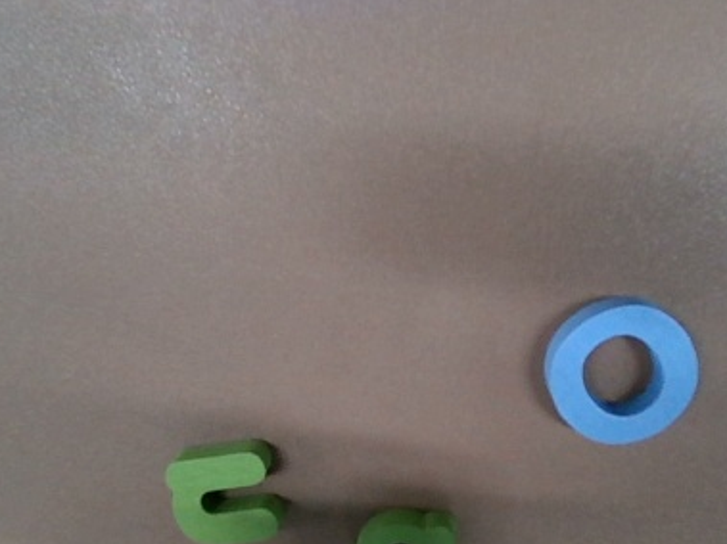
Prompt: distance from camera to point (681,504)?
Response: 17 centimeters.

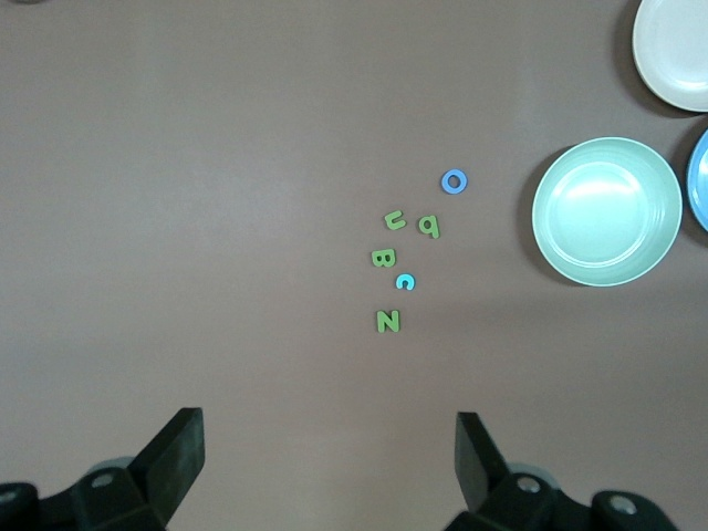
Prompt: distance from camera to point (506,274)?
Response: 61 centimeters.

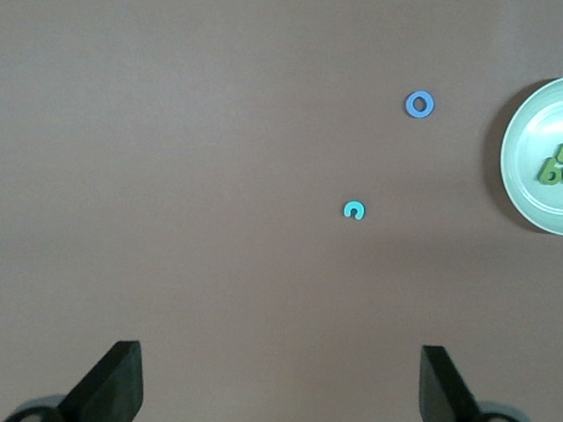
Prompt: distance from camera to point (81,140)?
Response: 60 centimeters.

